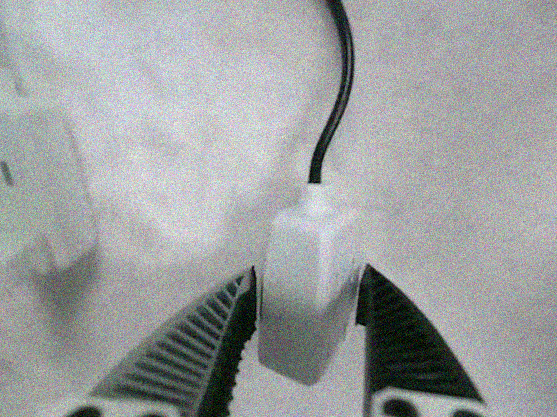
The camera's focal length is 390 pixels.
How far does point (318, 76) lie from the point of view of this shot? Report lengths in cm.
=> ~11.5cm
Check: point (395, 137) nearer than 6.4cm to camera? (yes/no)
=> no
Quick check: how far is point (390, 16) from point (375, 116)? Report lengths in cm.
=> ~2.7cm
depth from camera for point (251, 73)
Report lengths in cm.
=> ~11.5cm
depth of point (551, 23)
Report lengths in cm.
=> ~10.7cm
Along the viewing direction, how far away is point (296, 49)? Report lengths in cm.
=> ~11.3cm
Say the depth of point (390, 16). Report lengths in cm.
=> ~10.9cm
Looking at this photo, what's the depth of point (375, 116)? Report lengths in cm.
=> ~11.8cm
